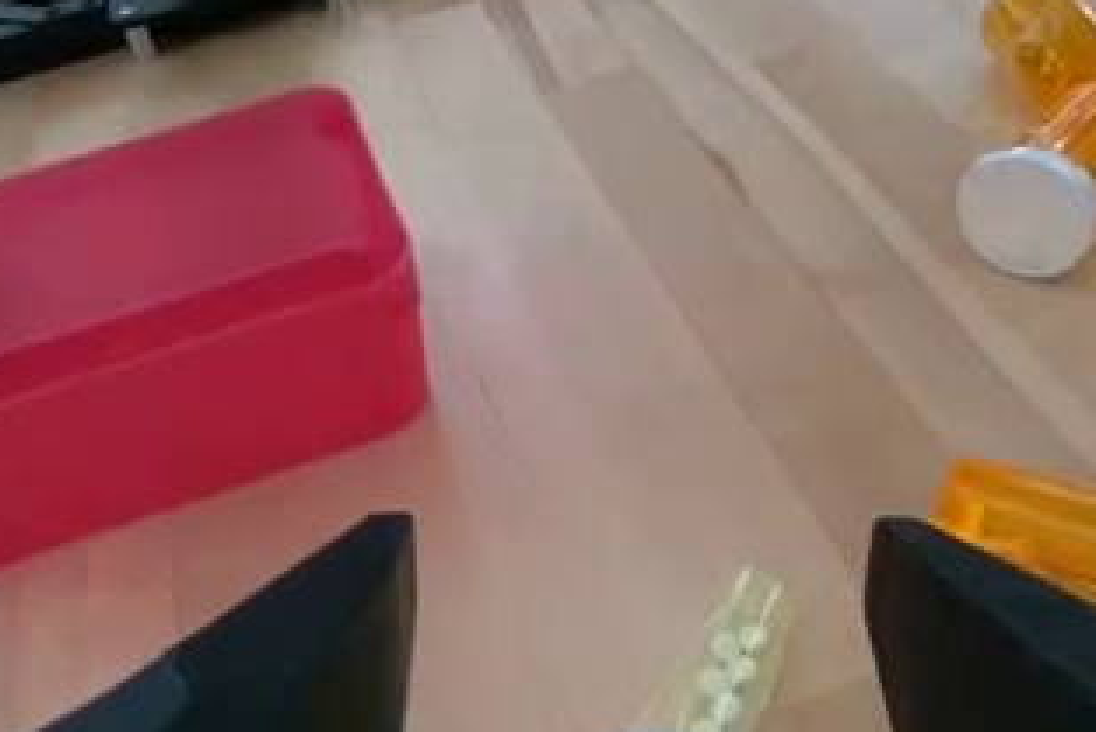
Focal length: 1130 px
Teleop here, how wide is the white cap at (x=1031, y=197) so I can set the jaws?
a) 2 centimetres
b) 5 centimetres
b
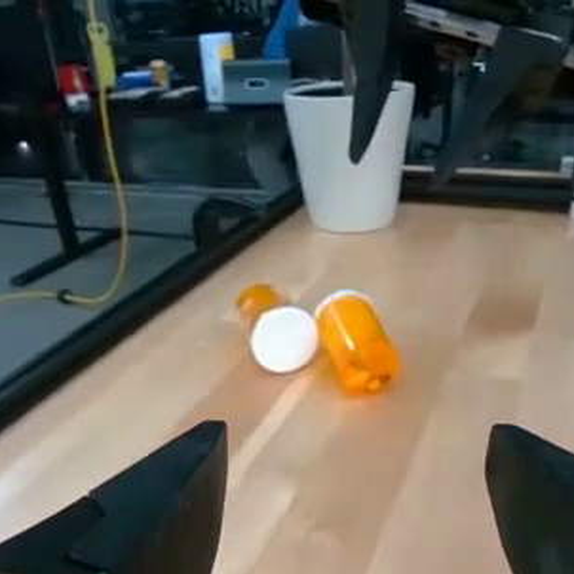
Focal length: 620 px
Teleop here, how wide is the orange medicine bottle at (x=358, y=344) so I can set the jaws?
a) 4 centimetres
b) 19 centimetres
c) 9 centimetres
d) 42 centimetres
a
